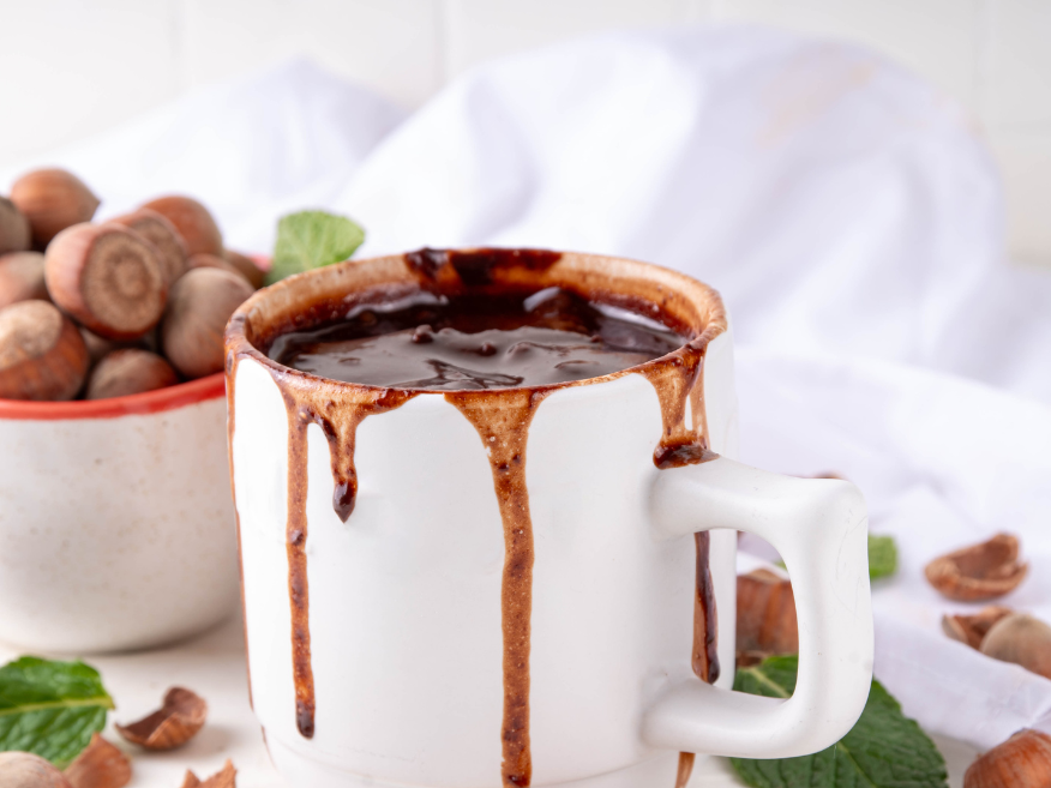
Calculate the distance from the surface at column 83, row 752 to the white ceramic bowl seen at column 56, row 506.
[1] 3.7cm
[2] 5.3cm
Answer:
[2] 5.3cm
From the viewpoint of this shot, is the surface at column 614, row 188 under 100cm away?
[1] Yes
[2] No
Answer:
[1] Yes
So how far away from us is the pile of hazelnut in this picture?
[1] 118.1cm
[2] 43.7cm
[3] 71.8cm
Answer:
[2] 43.7cm
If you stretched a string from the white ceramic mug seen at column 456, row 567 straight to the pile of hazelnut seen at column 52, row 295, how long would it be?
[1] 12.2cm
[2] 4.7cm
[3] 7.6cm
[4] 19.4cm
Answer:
[1] 12.2cm
